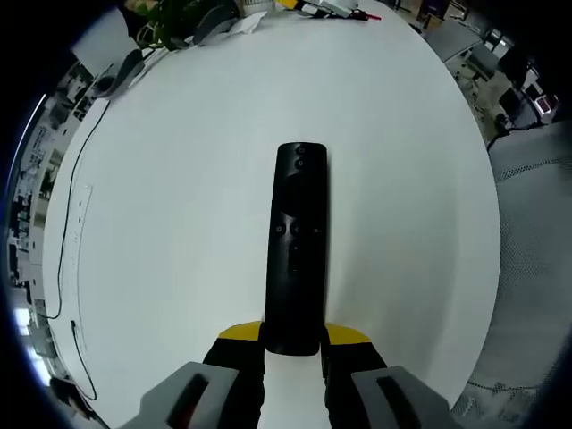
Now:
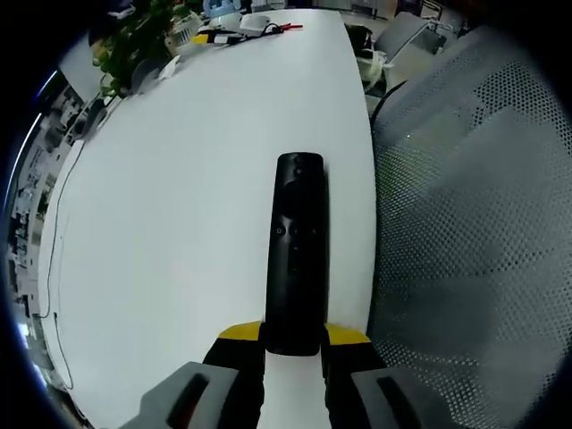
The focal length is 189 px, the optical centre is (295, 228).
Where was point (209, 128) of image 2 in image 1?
[381, 110]
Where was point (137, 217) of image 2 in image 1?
hidden
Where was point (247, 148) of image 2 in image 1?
[432, 151]
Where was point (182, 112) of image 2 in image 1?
[320, 74]
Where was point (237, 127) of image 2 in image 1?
[413, 122]
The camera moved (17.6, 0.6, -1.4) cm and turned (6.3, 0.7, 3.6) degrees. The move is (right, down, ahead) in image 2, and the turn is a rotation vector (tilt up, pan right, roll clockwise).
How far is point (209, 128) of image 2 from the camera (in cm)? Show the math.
In image 1: (381, 110)
Lens distortion: too large to triangulate
Estimated depth ≈ 17.7 cm
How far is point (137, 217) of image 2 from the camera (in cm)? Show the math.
In image 1: hidden, so can't triangulate
Estimated depth ≈ 15.2 cm
